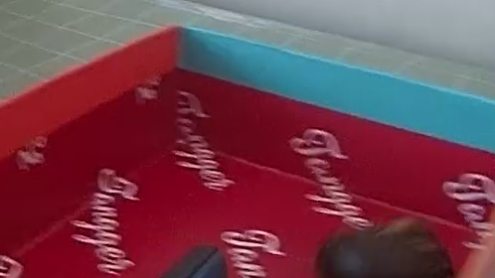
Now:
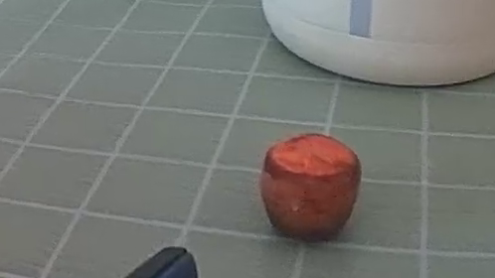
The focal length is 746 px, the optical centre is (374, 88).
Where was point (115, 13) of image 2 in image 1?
out of view
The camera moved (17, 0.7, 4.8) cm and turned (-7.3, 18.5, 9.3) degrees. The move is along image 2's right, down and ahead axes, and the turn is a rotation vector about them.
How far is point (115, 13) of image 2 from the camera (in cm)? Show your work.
Match in image 1: out of view, so can't triangulate
Depth ≈ 34.3 cm
